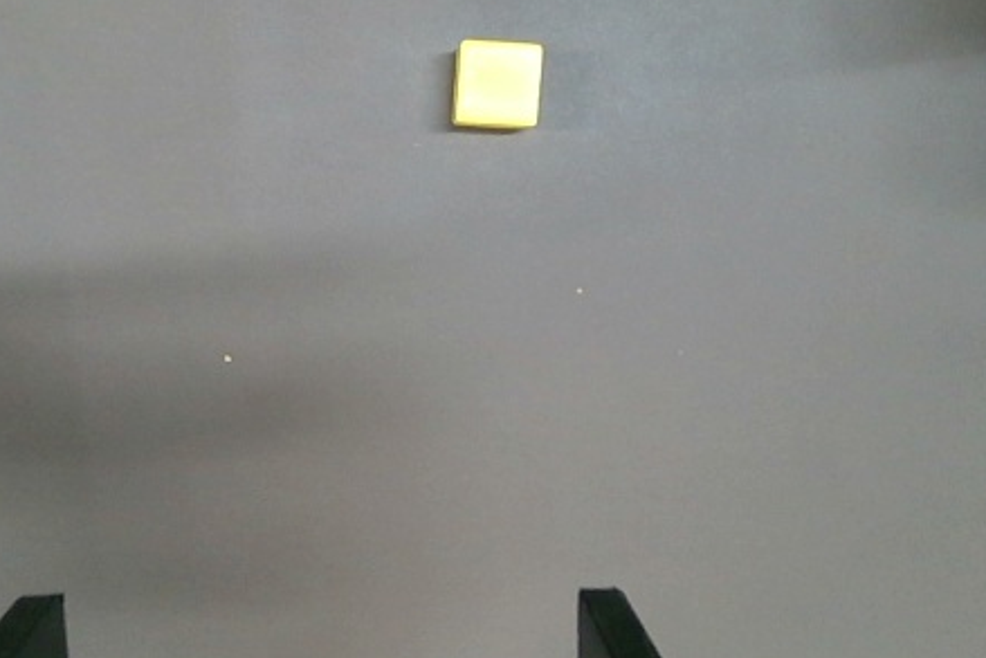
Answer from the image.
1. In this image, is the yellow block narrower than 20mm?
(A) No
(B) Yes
(A)
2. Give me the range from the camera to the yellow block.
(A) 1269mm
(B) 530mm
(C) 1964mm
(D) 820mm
(B)
